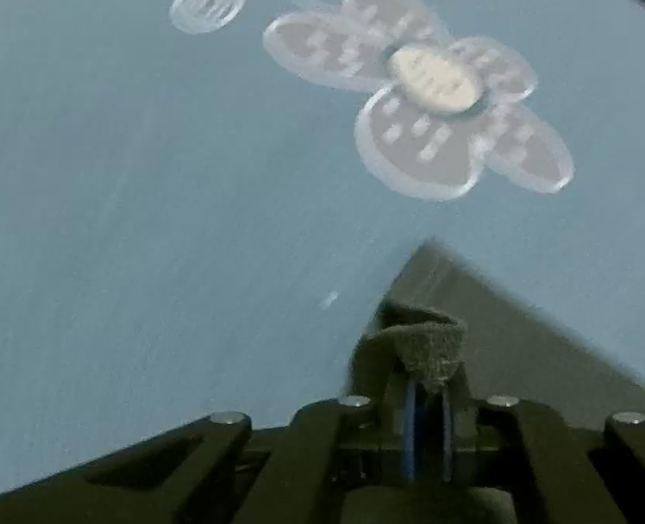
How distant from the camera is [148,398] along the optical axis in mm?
163

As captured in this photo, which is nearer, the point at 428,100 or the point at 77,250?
the point at 77,250

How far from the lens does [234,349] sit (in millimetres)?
181

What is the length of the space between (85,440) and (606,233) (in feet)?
0.821

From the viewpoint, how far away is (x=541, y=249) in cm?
24.7

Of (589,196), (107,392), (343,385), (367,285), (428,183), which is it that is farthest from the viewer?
(589,196)

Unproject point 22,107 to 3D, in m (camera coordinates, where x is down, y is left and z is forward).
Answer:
(-0.060, 0.125, 0.210)

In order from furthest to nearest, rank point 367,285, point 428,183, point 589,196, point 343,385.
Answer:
point 589,196 > point 428,183 > point 367,285 > point 343,385

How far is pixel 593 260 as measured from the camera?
0.834ft

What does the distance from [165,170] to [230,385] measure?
0.087 meters

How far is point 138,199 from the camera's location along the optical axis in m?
0.202

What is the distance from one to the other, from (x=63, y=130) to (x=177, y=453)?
0.541ft

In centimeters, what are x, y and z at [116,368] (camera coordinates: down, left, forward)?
(3.2, 6.2, 16.5)

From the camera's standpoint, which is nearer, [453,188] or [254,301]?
[254,301]

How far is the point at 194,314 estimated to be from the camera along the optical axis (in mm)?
184

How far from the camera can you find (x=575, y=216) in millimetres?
270

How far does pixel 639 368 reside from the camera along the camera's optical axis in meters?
0.222

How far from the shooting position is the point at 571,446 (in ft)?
0.266

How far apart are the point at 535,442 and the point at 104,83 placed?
8.66 inches

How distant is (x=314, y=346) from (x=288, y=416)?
0.027m

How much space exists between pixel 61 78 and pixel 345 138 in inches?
5.09

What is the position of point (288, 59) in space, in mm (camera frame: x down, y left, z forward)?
(-98, 19, 274)

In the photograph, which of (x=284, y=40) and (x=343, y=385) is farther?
(x=284, y=40)
